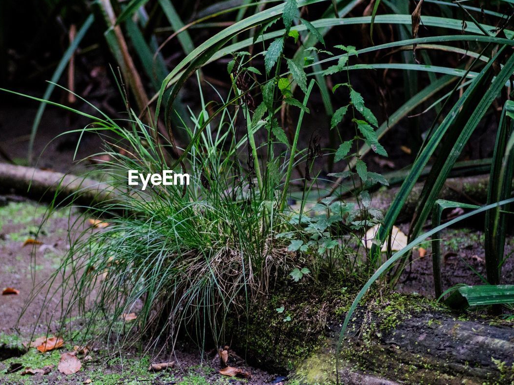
Input: Let me know the depth of the green leaf @ (56, 80). Use metres. Digits only.
Output: 1.9
